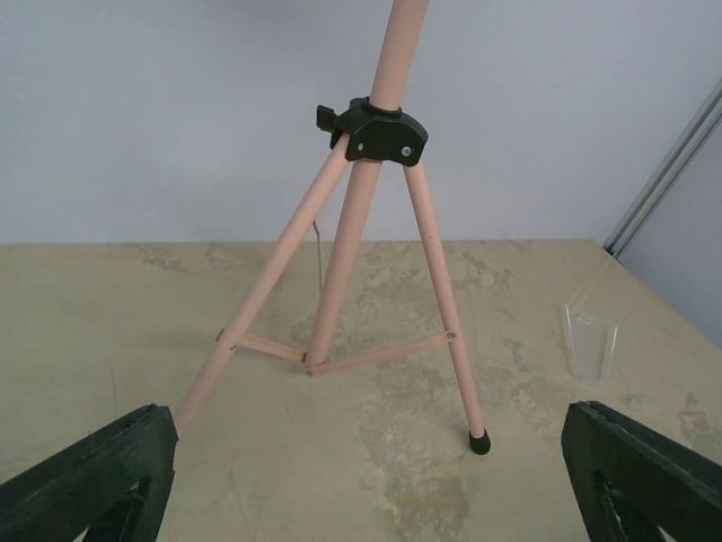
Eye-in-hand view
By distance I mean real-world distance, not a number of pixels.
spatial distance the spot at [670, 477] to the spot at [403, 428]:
39.3 centimeters
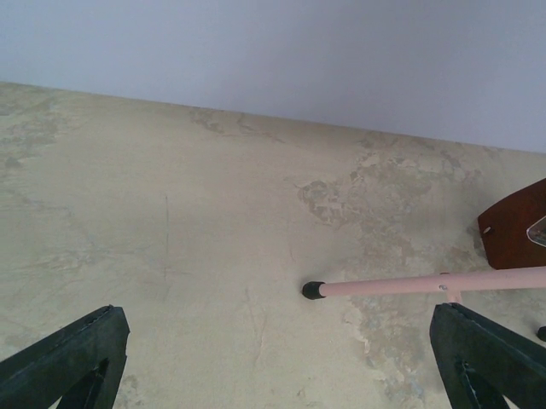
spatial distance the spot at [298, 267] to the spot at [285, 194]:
11.3 centimeters
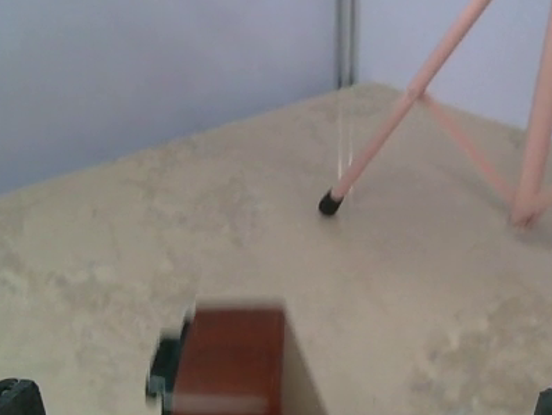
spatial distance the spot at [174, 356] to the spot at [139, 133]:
66.7 centimeters
